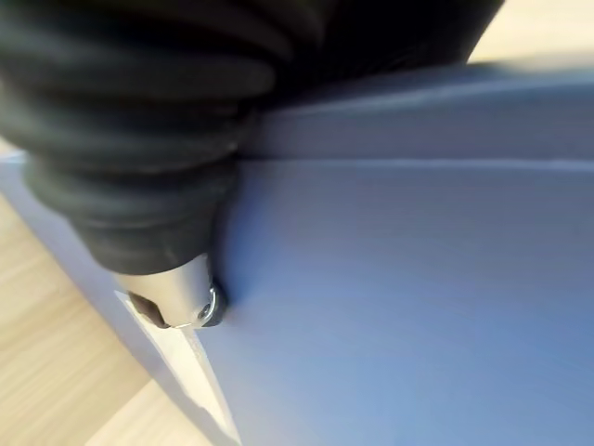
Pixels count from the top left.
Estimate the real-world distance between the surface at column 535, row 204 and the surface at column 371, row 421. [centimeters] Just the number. 9.8
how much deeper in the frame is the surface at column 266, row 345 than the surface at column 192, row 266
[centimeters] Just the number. 2.2
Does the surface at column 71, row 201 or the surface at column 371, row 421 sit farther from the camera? surface at column 371, row 421
